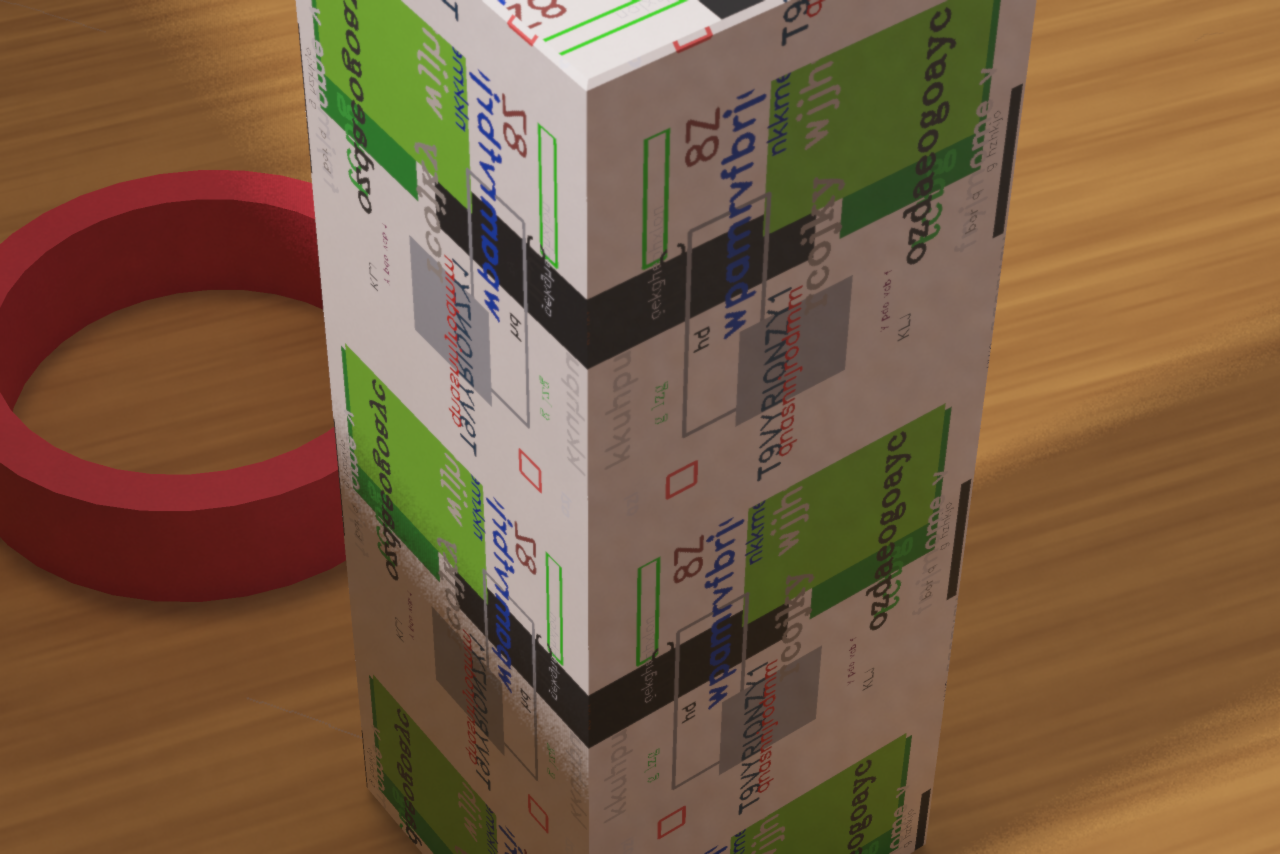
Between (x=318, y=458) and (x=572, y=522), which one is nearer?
(x=572, y=522)

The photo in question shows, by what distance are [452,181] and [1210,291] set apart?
0.875ft

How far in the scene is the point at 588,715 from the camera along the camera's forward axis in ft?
1.312

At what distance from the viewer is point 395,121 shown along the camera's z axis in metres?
0.369

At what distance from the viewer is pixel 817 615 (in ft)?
1.384

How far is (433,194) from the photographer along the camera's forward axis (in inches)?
14.53

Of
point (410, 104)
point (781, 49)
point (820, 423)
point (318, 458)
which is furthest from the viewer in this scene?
point (318, 458)

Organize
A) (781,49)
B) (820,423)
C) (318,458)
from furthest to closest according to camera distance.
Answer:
(318,458)
(820,423)
(781,49)

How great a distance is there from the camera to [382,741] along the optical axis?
1.570 feet

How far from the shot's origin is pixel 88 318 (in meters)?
0.578

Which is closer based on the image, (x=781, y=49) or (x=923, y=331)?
(x=781, y=49)

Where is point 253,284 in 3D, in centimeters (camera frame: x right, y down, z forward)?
(-7.8, -2.9, 58.5)

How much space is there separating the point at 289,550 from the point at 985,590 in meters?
0.127

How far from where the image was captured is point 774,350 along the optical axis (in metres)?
0.375

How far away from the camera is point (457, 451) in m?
0.399

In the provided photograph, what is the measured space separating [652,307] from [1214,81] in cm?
31.8

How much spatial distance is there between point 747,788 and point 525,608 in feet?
0.189

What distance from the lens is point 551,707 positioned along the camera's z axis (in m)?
0.410

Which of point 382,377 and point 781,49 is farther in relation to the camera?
point 382,377

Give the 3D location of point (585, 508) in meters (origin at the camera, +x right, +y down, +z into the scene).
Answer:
(-0.007, 0.010, 0.371)

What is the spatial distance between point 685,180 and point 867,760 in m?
0.144

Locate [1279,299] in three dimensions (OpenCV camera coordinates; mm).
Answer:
(130, -26, 588)

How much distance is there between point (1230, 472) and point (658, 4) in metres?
0.253
